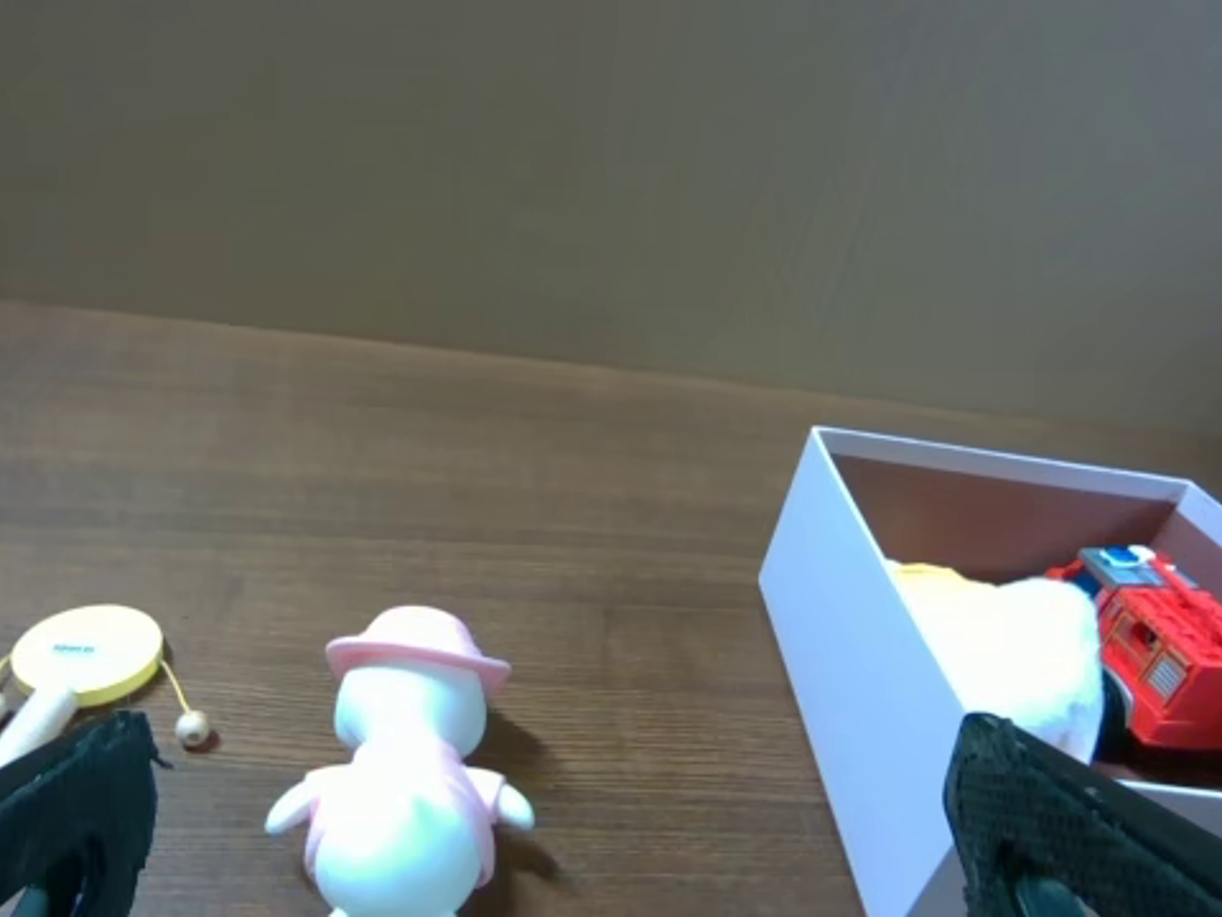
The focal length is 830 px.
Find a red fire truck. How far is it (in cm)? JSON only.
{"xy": [1197, 671], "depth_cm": 30.8}
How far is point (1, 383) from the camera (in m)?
0.480
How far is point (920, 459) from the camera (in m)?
0.379
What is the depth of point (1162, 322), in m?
0.636
